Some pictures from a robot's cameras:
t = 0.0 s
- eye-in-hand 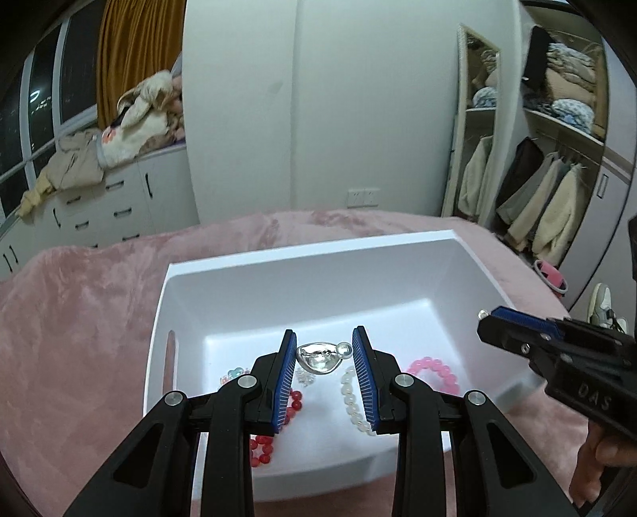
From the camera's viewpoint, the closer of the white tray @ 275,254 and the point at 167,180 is the white tray @ 275,254.
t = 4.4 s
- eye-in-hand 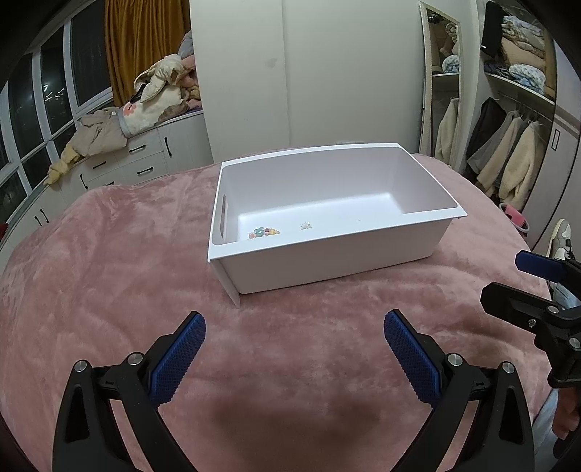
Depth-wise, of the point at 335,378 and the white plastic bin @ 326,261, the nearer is the point at 335,378.
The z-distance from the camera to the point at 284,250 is 8.2 inches.
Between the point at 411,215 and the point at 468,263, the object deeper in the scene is the point at 468,263.
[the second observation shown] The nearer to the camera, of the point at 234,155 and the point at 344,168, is the point at 344,168.
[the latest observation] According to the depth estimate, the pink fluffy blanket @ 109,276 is 10.1 inches from the camera.
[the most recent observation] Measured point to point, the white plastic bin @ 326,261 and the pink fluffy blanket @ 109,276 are 12.7 inches apart.
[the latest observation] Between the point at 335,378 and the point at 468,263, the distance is 10.1 inches.
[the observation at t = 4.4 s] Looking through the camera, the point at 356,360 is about 8.0 inches away.
